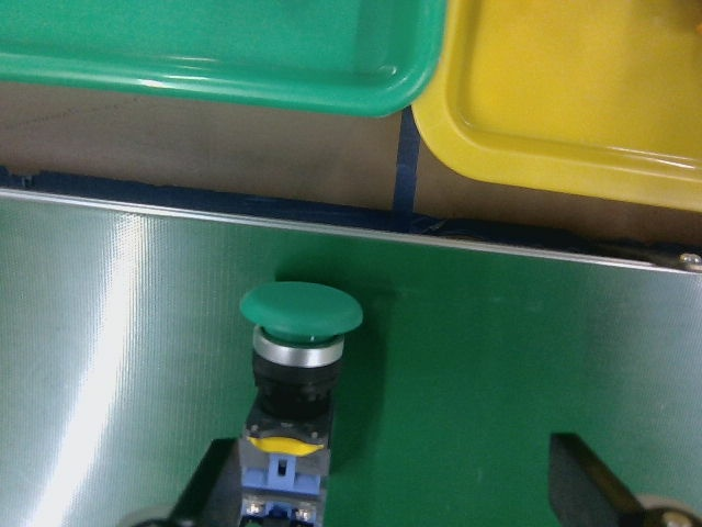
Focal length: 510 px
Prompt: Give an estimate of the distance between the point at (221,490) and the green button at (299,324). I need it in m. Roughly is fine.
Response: 0.05 meters

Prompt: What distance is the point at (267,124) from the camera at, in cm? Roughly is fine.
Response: 24 centimeters

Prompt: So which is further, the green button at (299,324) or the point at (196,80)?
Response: The point at (196,80)

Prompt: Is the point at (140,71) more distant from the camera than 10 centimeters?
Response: Yes

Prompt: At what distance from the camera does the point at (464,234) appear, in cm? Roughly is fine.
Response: 25 centimeters

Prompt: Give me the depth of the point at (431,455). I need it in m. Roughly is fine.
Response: 0.19 meters

